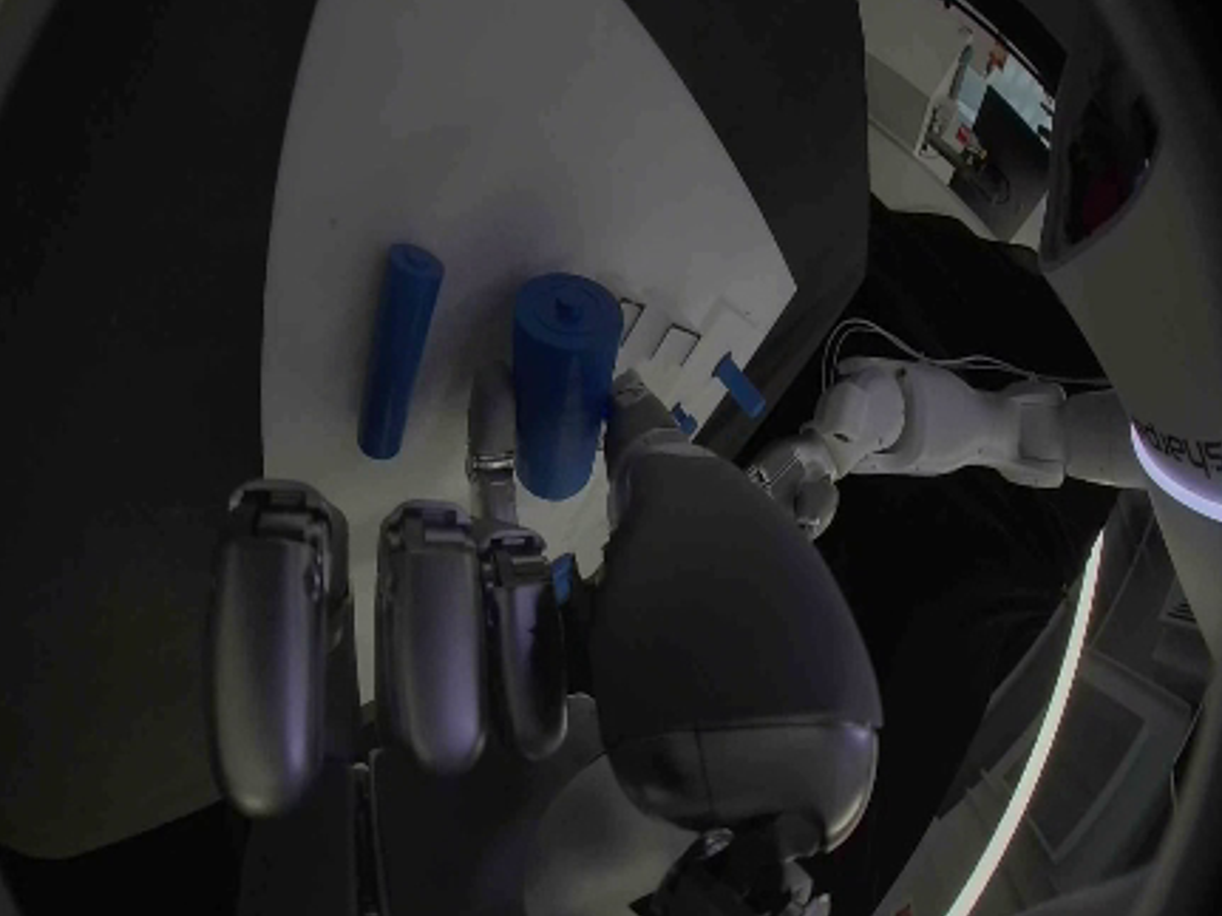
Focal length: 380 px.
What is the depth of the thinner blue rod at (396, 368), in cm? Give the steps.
True span ≈ 5.0 cm
Edges: (382, 456), (417, 246)
Span in pixels = √((417 − 382)² + (456 − 246)²) = 213 px
Distance from the camera = focal length × true span / span in pixels = 380 × 5.0 / 213 = 8.9 cm
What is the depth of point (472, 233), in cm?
9.6
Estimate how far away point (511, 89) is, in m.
0.075
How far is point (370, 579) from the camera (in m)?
0.162
